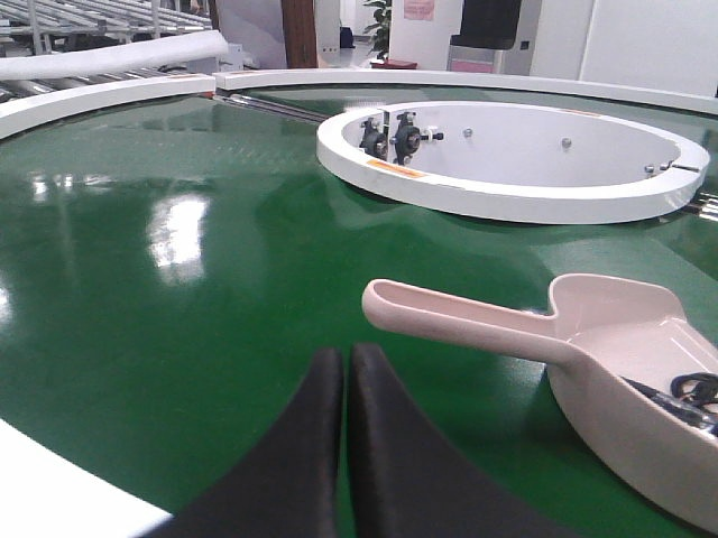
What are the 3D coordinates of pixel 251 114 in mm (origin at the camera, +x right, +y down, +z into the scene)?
(-194, -267, 1153)

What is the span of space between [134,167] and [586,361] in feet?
2.156

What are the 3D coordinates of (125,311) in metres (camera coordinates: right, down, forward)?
(-0.172, 0.053, 0.437)

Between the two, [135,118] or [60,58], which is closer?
[135,118]

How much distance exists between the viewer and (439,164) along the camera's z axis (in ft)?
3.838

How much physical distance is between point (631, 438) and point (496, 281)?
0.774ft

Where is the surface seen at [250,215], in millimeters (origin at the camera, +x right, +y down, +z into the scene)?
(-108, -32, 635)

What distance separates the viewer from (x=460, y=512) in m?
0.062

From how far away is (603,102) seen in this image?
1508mm

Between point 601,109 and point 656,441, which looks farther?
point 601,109

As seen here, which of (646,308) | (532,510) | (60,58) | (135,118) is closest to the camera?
(532,510)

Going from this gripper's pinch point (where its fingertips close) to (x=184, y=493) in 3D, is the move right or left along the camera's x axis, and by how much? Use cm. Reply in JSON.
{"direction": "left", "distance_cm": 8.2}

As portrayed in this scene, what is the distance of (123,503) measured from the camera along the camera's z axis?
269 mm

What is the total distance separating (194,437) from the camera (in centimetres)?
31.9

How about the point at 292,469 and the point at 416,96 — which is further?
the point at 416,96

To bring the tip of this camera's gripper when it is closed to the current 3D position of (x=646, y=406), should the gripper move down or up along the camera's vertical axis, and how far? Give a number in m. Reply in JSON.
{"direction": "down", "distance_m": 0.049}

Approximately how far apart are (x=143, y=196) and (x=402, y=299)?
1.528ft

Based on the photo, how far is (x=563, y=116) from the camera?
3.653 feet

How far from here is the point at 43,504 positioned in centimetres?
25.9

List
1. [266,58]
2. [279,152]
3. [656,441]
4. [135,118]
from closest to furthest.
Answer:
[656,441], [279,152], [135,118], [266,58]

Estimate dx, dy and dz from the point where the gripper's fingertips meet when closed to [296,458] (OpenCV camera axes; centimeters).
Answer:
(-0.7, -0.1, -4.5)

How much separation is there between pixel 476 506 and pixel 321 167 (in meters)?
0.765

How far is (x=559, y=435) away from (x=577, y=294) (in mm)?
123

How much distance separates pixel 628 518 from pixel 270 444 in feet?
0.903

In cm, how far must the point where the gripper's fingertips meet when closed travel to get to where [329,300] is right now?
34.7

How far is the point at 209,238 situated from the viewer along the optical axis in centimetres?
57.3

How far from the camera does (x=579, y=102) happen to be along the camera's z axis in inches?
58.62
